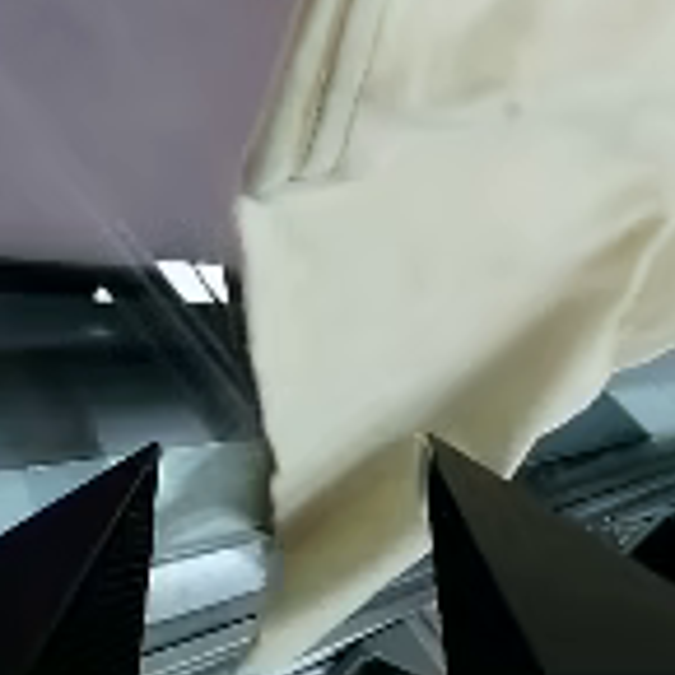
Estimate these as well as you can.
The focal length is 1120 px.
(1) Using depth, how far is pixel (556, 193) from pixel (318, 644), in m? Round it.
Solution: Just about 0.18 m.
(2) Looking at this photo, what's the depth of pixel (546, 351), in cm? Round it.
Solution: I'd say 32 cm.
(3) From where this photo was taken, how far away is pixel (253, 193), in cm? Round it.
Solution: Roughly 21 cm from the viewpoint.
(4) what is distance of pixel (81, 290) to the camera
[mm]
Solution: 194 mm.
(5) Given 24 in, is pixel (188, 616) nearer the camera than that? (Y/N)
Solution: Y.
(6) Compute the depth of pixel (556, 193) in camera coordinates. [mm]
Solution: 292 mm or so.
